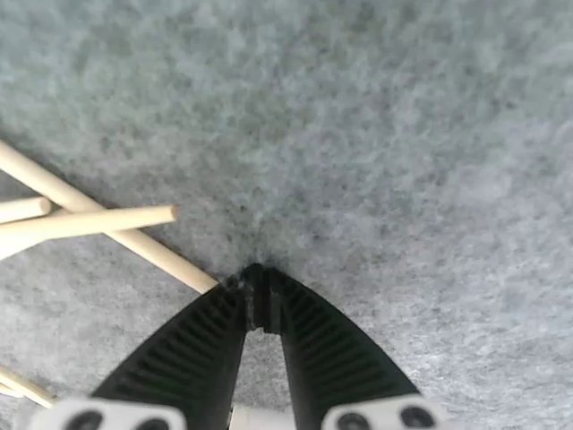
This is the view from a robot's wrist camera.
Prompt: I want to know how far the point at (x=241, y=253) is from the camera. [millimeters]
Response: roughly 113 millimeters

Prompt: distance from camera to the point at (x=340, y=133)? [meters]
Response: roughly 0.088 meters

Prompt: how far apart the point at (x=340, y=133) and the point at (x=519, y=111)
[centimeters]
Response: roughly 3.6 centimeters

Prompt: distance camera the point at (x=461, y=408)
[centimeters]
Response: roughly 14.8 centimeters

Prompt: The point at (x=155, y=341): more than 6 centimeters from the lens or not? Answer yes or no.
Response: yes

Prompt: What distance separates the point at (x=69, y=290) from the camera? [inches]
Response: roughly 5.1 inches

